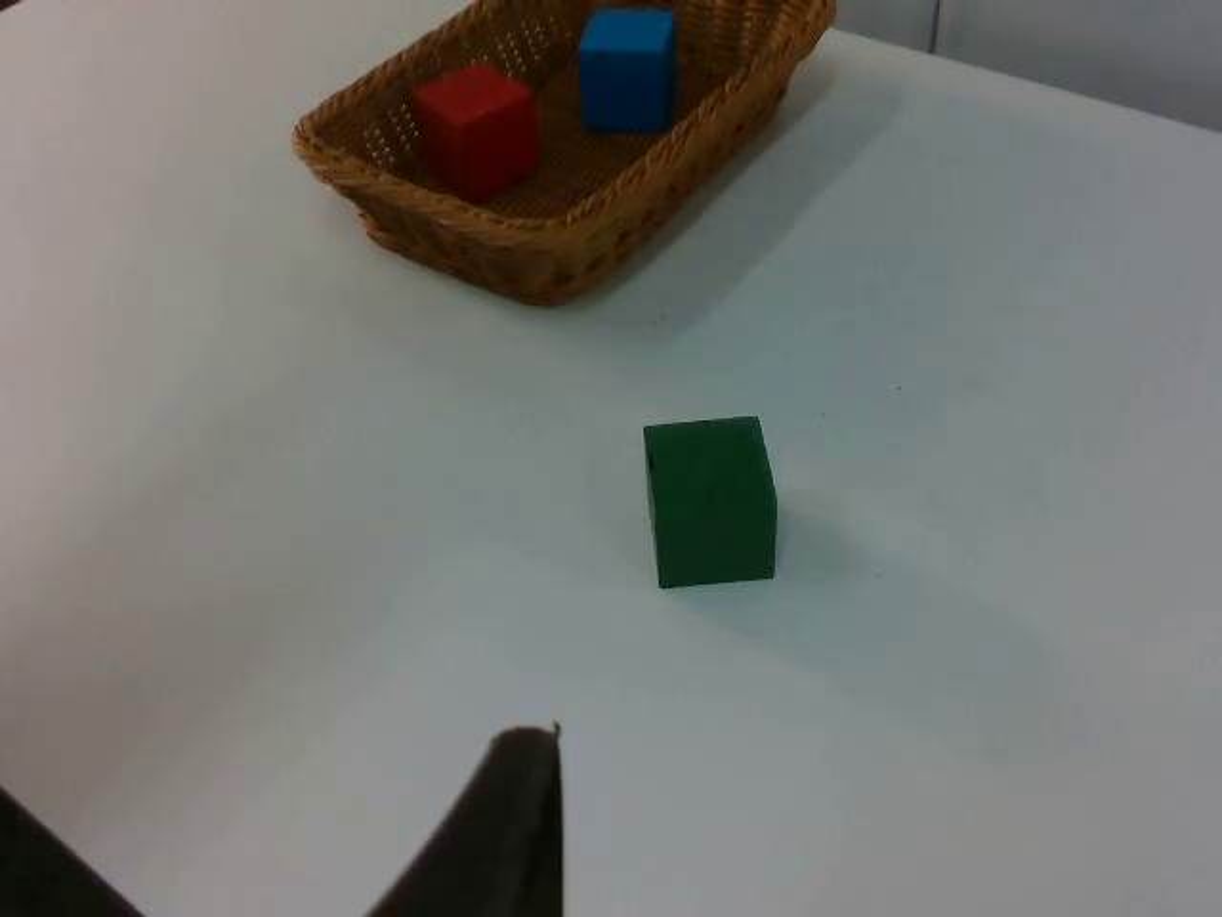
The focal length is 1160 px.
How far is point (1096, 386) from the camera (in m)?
0.551
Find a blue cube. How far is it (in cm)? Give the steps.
Location: (631, 58)
Endpoints: (581, 70), (676, 70)
Size in the image = 676 - 581 = 95 px
Actual size ≈ 5.5 cm
Depth = focal length * actual size / size in the image = 1160 * 5.5 / 95 = 67.2 cm
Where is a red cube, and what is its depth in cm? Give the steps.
Location: (478, 115)
Endpoints: (461, 69), (501, 189)
Size in the image = sqrt((501 - 461)^2 + (189 - 69)^2) = 126 px
Actual size ≈ 6.8 cm
Depth = focal length * actual size / size in the image = 1160 * 6.8 / 126 = 62.6 cm
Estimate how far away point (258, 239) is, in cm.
67.2
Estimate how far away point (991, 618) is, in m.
0.468
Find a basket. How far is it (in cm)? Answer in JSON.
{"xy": [541, 243], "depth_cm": 54.9}
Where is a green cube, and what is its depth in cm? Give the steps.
Location: (711, 476)
Endpoints: (705, 420), (720, 582)
Size in the image = sqrt((720 - 705)^2 + (582 - 420)^2) = 163 px
Actual size ≈ 6.8 cm
Depth = focal length * actual size / size in the image = 1160 * 6.8 / 163 = 48.4 cm
